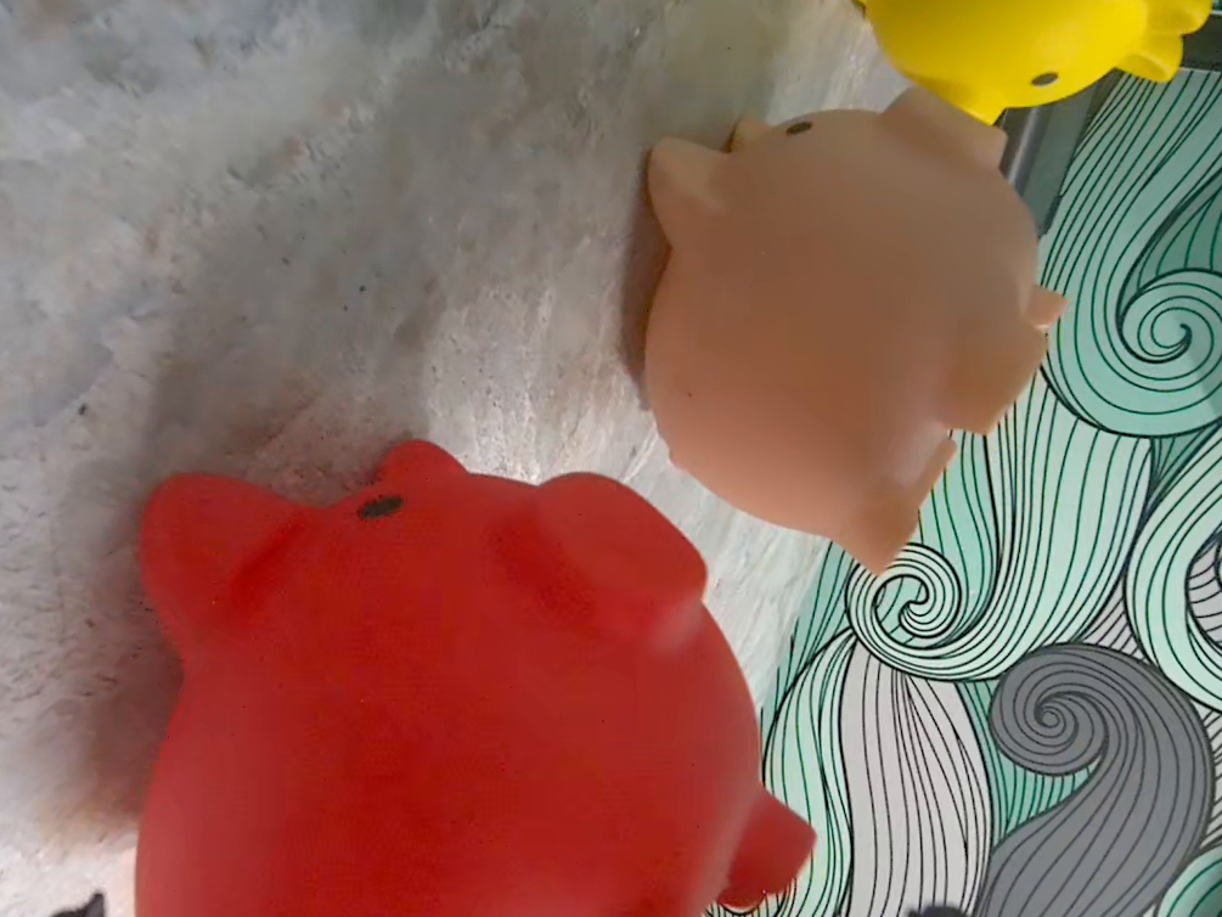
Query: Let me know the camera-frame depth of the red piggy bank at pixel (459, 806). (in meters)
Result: About 0.107 meters.
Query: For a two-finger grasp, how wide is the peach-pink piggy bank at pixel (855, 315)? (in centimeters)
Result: About 11.8 centimeters.
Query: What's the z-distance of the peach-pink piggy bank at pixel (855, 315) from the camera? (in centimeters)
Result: About 20.9 centimeters.
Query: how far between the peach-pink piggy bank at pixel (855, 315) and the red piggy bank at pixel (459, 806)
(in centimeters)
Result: About 16.0 centimeters.
